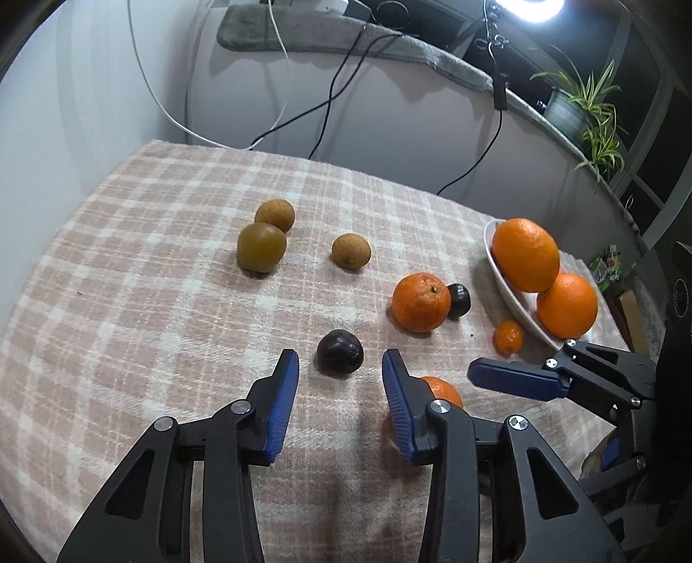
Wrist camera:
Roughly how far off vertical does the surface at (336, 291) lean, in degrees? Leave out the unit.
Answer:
90
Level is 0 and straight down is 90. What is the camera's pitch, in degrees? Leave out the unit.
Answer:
47
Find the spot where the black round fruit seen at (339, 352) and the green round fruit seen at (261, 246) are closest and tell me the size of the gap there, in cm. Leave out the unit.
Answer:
5.5
